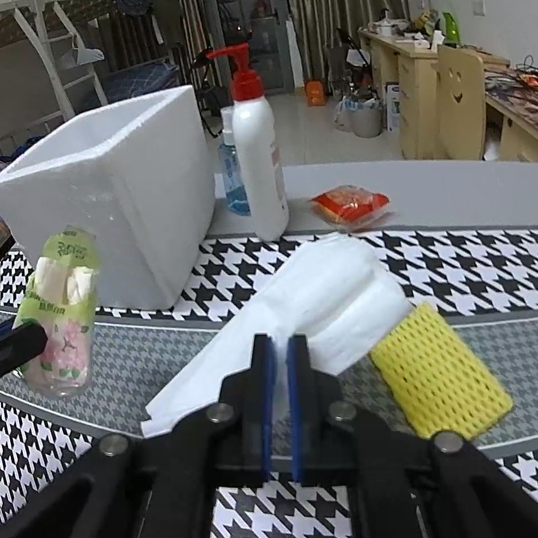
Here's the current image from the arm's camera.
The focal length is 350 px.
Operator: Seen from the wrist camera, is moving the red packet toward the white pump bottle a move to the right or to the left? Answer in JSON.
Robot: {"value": "left"}
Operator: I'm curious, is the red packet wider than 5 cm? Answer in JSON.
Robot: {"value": true}
